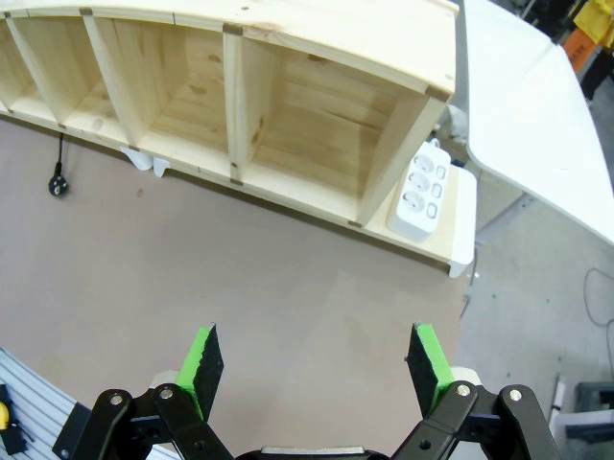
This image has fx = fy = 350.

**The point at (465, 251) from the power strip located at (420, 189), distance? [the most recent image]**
13.2 cm.

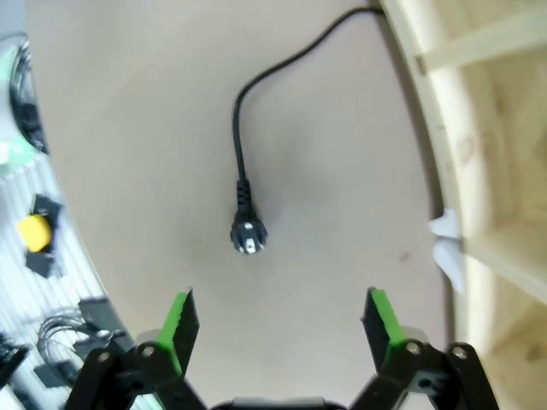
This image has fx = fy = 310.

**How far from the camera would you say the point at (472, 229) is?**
26.9 cm.

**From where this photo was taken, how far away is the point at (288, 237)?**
33.0 cm.

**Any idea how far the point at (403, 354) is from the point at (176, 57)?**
31.9 cm.

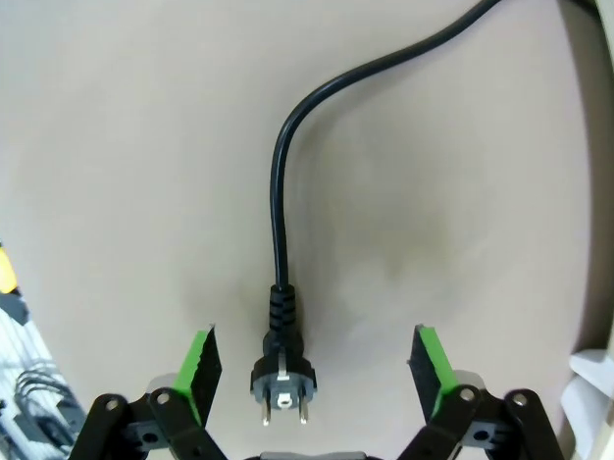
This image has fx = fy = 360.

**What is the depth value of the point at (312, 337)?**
20.2 cm.

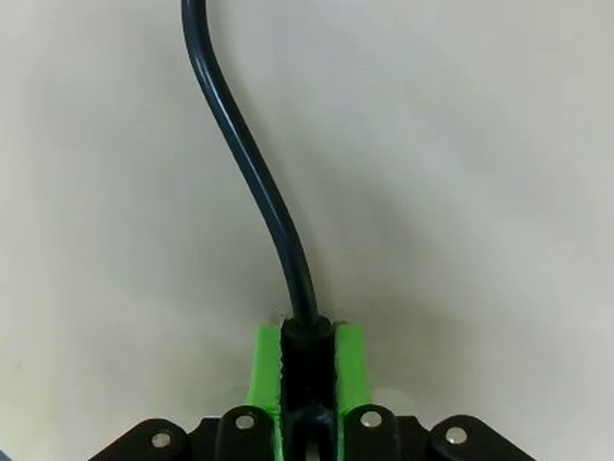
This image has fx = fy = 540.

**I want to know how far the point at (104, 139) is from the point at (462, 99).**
11.0 cm.

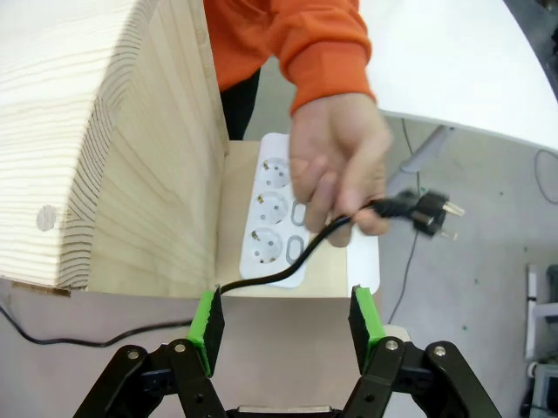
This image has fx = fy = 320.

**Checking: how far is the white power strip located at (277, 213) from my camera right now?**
34.3 cm.

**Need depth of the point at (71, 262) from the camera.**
8.2 cm.

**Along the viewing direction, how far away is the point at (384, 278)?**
131.0 cm.

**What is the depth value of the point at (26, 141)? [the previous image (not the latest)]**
16.1 cm.

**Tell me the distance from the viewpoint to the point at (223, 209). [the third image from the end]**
18.3 cm.

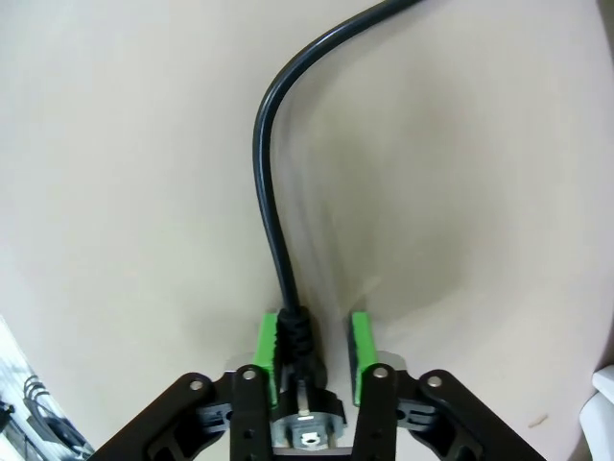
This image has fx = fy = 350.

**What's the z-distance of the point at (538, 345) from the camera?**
15.6 cm.

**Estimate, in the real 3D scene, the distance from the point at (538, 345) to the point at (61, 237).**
26.5 cm.

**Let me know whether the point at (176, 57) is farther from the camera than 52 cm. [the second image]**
No.

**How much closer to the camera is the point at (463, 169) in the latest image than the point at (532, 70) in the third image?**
2.6 cm.

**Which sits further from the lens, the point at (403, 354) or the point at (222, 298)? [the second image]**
The point at (222, 298).

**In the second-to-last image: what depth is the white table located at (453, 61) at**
56.5 cm.

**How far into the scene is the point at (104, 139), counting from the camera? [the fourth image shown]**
16.0 cm.

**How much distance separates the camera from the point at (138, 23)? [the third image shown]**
15.5 cm.

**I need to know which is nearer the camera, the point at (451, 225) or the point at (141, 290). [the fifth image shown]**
The point at (141, 290).

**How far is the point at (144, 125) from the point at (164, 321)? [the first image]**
31.0 cm.

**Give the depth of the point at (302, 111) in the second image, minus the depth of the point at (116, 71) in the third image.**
14.1 cm.

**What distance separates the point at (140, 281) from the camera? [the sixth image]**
15.7 cm.

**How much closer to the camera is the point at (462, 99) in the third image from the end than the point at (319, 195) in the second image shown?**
17.0 cm.

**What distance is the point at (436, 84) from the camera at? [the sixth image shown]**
11.8 cm.

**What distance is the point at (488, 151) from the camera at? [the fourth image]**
15.6 cm.

